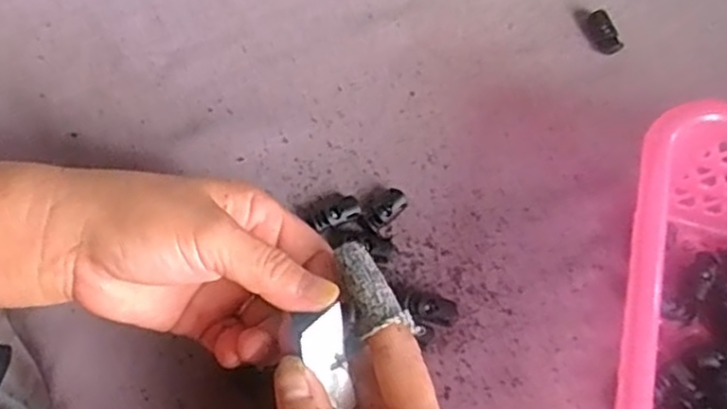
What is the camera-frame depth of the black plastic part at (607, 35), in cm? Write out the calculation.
Opposite edges: (590, 12), (615, 53)
Physical size parallel to the image plane ≈ 3.0 cm
Apparent size = √((615 − 590)² + (53 − 12)²) = 48 px
Focal length ≈ 690 px
Distance from the camera = focal length × physical size / apparent size = 690 × 3.0 / 48 = 43.1 cm
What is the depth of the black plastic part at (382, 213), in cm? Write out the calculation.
Opposite edges: (365, 226), (402, 190)
Physical size parallel to the image plane ≈ 2.8 cm
Apparent size = √((402 − 365)² + (226 − 190)²) = 52 px
Distance from the camera = focal length × physical size / apparent size = 690 × 2.8 / 52 = 37.2 cm
